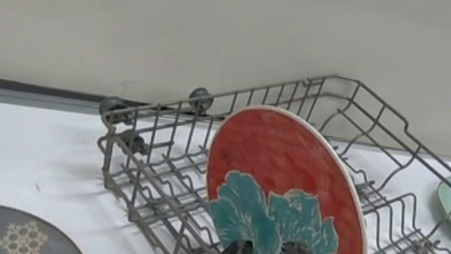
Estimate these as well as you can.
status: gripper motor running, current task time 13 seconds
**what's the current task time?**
the current task time is 13 seconds.

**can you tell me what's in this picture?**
a red plate with a teal flower design is standing in a grey wire dish rack on a white surface, with parts of two other round dishes at the edges.

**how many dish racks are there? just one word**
one

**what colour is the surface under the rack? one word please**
white

